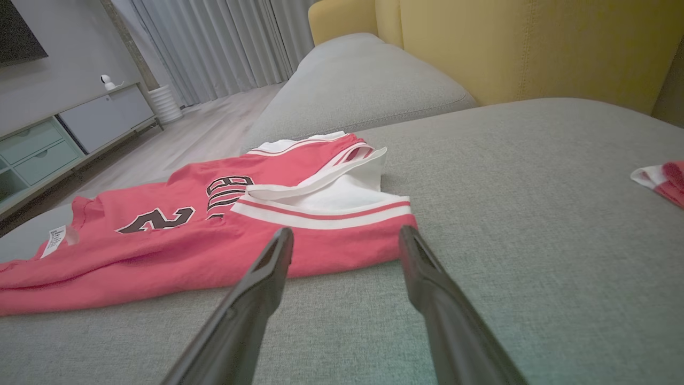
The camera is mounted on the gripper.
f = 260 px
- Along the camera's depth axis, how much farther is pixel (153, 151) than the low cabinet near (53, 138)?
- 0.469 metres.
- Report the point-to-point distance between pixel (84, 346) and pixel (537, 41).
- 0.694 metres.
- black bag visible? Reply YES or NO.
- NO.
- Report the depth value at pixel (601, 368).
- 0.113 metres.
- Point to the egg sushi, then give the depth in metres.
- I can't see the egg sushi here.
